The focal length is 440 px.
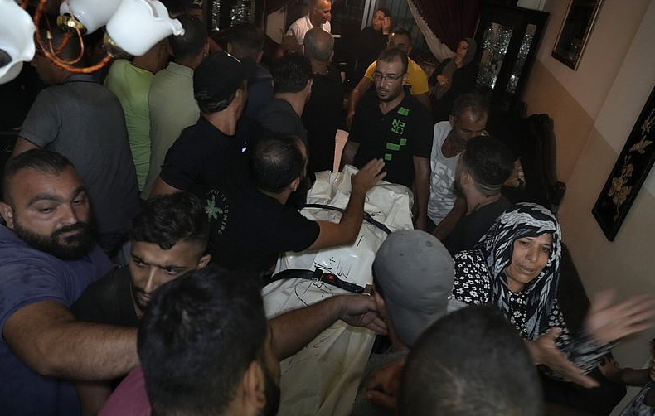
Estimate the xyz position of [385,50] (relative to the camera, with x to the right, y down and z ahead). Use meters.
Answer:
(0.38, -1.01, 2.83)

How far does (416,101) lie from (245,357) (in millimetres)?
2284

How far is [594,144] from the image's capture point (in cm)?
334

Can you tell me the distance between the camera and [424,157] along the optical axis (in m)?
2.67

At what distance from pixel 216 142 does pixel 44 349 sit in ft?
4.02

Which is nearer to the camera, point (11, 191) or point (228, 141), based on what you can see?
point (11, 191)

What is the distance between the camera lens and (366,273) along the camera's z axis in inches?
75.5

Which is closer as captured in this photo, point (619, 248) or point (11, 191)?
point (11, 191)

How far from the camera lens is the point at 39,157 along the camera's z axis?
4.77ft

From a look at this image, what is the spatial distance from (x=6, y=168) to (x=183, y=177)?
68cm

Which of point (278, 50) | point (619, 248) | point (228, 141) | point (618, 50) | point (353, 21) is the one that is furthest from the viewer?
point (353, 21)

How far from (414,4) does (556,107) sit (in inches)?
125

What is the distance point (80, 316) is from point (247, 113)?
188cm

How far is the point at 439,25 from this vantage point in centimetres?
658

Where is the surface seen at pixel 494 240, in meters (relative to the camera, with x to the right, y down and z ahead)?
(0.68, 0.13, 1.80)

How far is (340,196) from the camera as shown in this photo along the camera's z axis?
2256 mm

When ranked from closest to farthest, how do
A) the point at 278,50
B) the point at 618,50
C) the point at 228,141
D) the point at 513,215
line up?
the point at 513,215, the point at 228,141, the point at 618,50, the point at 278,50

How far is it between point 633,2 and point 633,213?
1.89m

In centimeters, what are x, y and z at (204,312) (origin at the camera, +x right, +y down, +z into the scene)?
(-23, 20, 83)

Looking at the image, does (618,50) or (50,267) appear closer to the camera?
(50,267)

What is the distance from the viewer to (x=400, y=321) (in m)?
1.14

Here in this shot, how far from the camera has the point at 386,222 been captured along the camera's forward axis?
7.21 ft

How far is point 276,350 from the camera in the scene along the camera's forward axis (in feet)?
4.53
